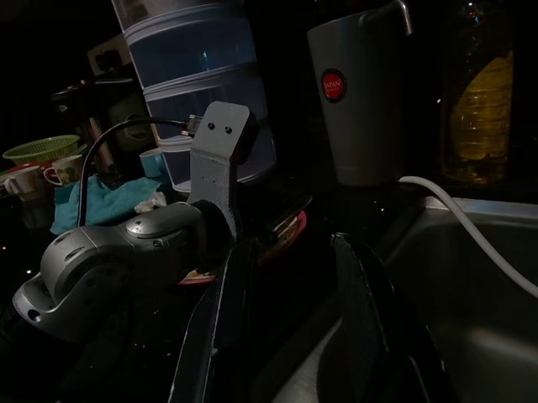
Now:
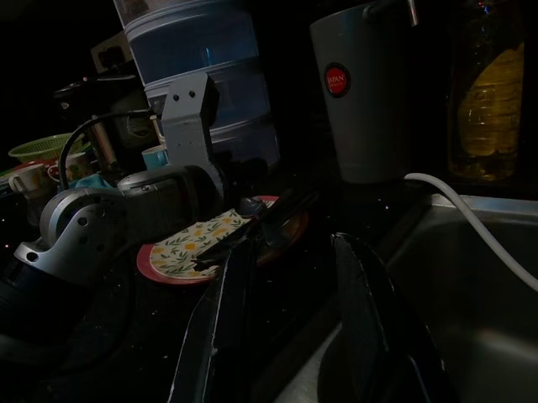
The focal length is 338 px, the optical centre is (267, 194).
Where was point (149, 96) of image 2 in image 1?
[147, 100]
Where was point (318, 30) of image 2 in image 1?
[314, 37]
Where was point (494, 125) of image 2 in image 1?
[485, 130]
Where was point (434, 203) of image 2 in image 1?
[427, 206]
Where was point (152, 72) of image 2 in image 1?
[151, 76]
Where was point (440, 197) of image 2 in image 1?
[434, 200]
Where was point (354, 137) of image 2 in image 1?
[350, 141]
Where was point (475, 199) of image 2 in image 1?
[467, 201]
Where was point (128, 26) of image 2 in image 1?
[127, 31]
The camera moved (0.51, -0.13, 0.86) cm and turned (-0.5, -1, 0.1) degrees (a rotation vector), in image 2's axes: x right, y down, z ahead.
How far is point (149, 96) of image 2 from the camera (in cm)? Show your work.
Match in image 1: (147, 100)
Lens distortion: small
Without the rotation = (147, 100) rotated by (0.5, 1, -0.1) degrees = (153, 98)
Parallax in x = 153 - 149 = 4 px, too small to triangulate
Depth by eye ≈ 59.5 cm
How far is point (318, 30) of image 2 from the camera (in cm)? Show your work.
Match in image 1: (314, 37)
Lens distortion: small
Without the rotation = (314, 37) rotated by (0.5, 1, -0.1) degrees = (320, 33)
Parallax in y = 33 - 30 = 3 px, too small to triangulate
Depth by eye ≈ 44.2 cm
